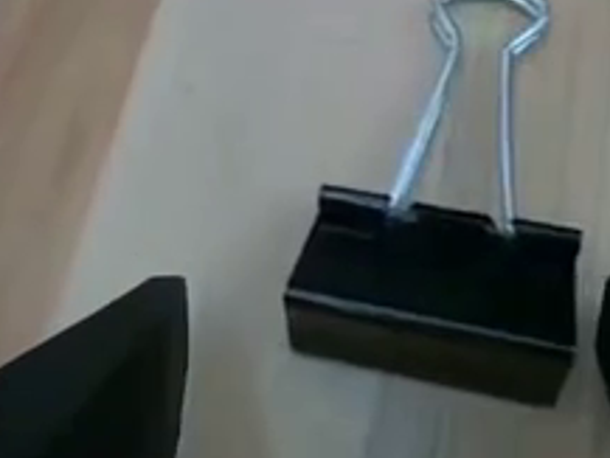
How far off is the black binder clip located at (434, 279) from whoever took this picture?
Its depth is about 107 mm.
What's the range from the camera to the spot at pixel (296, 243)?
Close to 120 mm.
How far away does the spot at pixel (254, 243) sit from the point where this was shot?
121 mm.
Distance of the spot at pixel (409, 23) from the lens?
128 mm, roughly.
